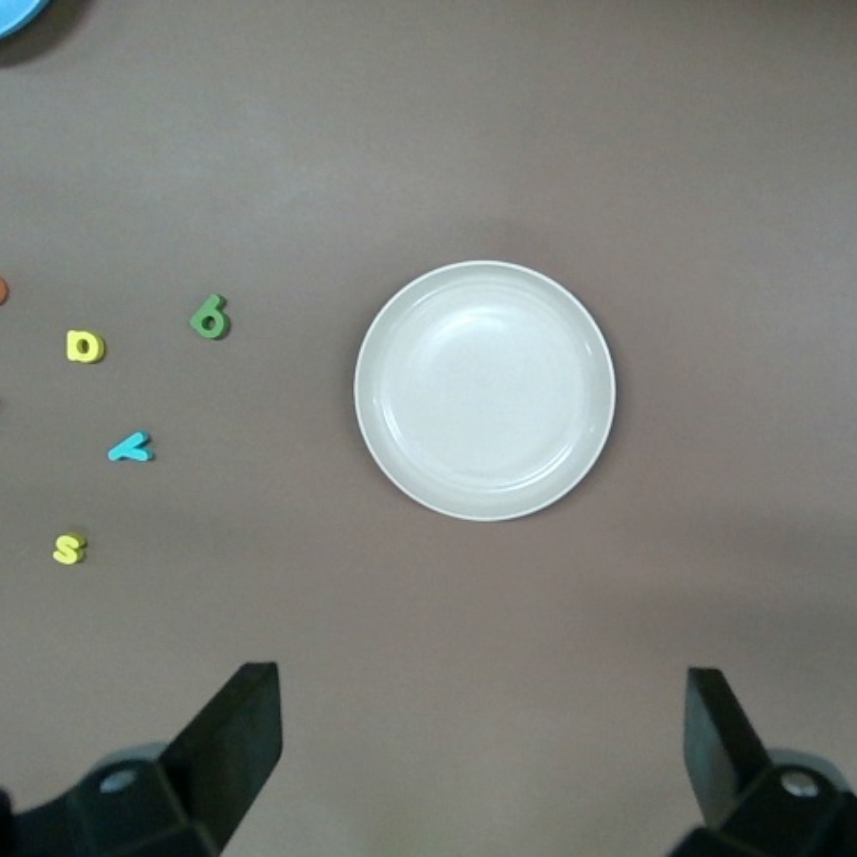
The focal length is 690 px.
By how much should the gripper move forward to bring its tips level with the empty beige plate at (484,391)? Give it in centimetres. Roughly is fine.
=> Still 39 cm.
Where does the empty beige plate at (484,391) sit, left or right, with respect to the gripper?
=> The empty beige plate at (484,391)? left.
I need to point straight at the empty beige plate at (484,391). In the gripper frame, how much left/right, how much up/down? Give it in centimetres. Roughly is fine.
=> The gripper should go 2 cm left and 5 cm up.
